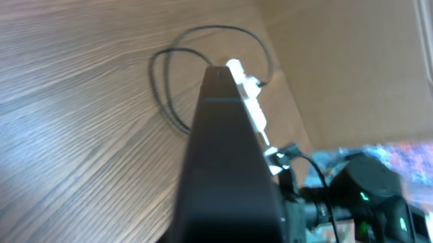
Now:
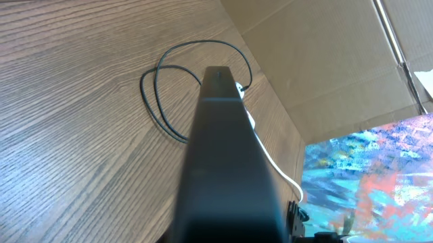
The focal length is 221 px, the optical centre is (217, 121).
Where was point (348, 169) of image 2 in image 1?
hidden
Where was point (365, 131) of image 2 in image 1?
[380, 148]
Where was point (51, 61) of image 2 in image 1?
[54, 27]
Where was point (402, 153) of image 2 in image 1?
[415, 178]
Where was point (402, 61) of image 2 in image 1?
out of view
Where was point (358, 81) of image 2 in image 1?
[383, 93]
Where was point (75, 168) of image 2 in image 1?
[66, 148]
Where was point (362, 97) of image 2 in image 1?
[383, 111]
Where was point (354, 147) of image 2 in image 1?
hidden
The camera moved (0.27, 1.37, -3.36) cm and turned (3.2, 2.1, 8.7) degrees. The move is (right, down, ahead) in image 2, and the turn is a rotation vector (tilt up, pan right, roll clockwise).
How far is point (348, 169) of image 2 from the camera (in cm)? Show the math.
In image 1: hidden, so can't triangulate
Estimated depth ≈ 100.5 cm
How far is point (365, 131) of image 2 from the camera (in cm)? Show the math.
In image 1: (380, 148)
Lens distortion: small
With the camera's turn undone = (380, 148) rotated by (-3.2, -2.1, -8.7) degrees = (372, 136)
Parallax in x = 372 − 365 = 7 px, too small to triangulate
Estimated depth ≈ 90.6 cm
